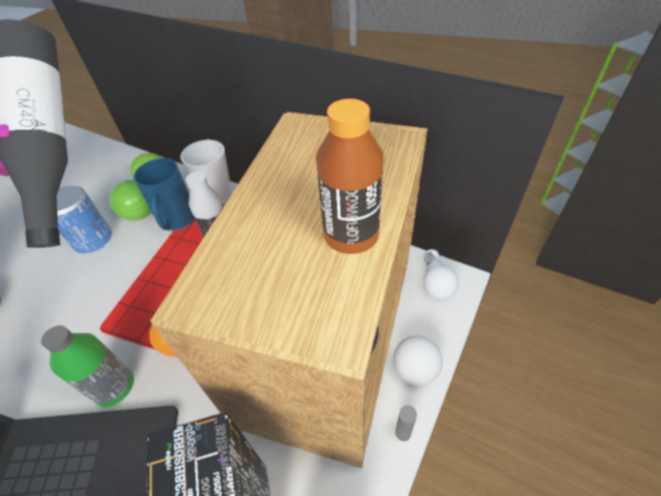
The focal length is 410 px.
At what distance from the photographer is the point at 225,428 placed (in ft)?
1.171

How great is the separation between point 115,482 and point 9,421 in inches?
7.28

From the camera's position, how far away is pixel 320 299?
351mm

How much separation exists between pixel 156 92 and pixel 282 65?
54.7 cm

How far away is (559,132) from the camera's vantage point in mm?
2442

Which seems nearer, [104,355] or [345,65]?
[104,355]

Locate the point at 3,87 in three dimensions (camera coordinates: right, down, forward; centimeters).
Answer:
(-33.0, -16.2, 41.8)

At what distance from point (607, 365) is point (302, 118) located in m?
1.577

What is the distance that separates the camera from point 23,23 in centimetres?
42.7

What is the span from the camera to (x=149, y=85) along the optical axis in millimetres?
1318

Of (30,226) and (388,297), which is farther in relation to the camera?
(388,297)

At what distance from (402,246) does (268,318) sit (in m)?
0.367

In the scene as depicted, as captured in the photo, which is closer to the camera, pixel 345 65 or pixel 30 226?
pixel 30 226

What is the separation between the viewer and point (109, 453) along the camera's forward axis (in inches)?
21.03

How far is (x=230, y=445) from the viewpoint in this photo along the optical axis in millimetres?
352

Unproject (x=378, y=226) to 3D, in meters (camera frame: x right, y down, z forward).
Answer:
(0.043, -0.019, 0.375)

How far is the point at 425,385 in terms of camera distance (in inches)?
22.83
